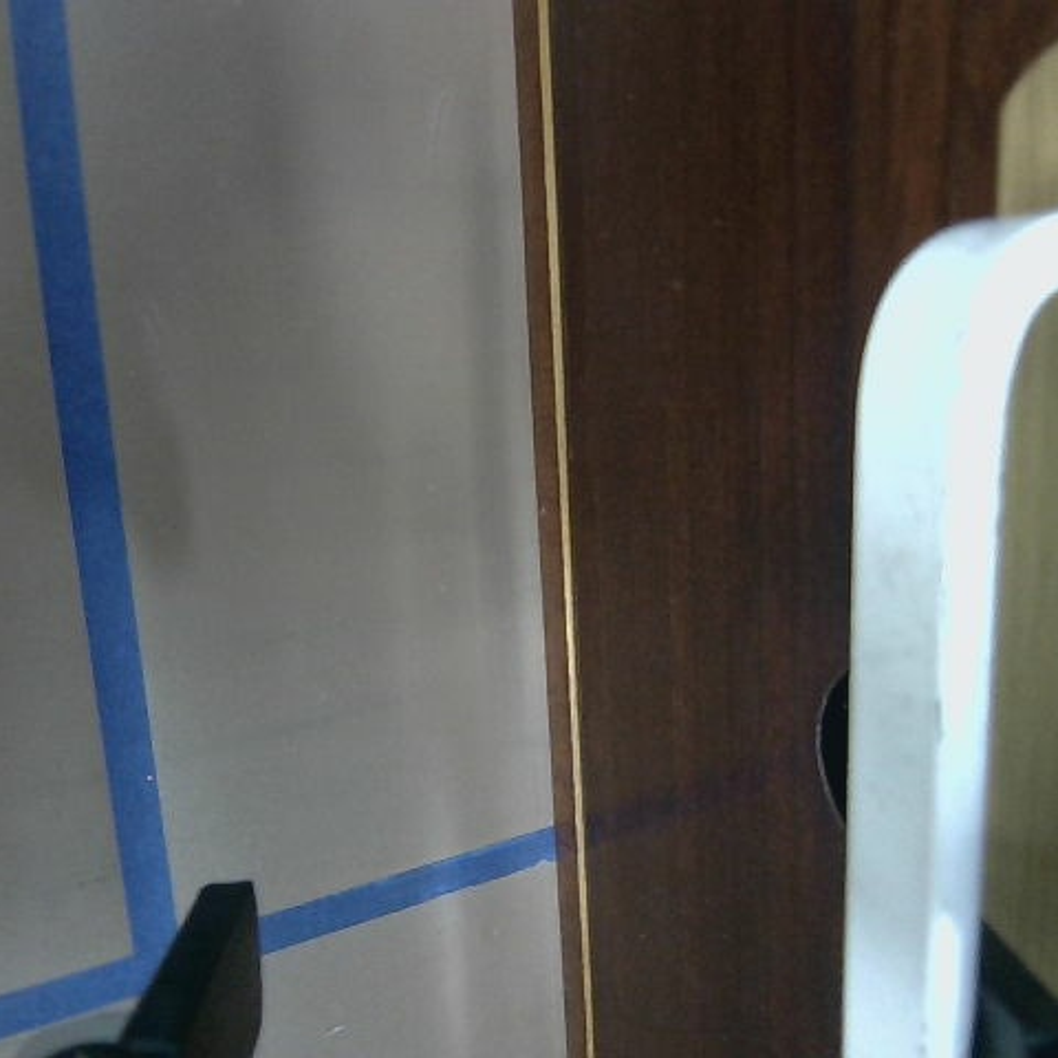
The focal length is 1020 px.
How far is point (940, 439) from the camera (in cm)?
10.8
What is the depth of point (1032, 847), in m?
0.13
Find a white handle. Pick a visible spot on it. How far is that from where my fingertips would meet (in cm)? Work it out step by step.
Where the fingertips would meet: at (561, 899), depth ~ 16.0 cm
White handle: at (957, 307), depth ~ 10.7 cm
Ahead = object depth - fingertip depth = 10.7 - 16.0 = -5.3 cm
Right of the fingertips ~ 3.7 cm
Down from the fingertips ~ -8.1 cm
Distance = sqrt(ahead**2 + right**2 + down**2) = sqrt((-5.3)**2 + 3.7**2 + (-8.1)**2) = 10.4 cm
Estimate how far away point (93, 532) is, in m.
0.21
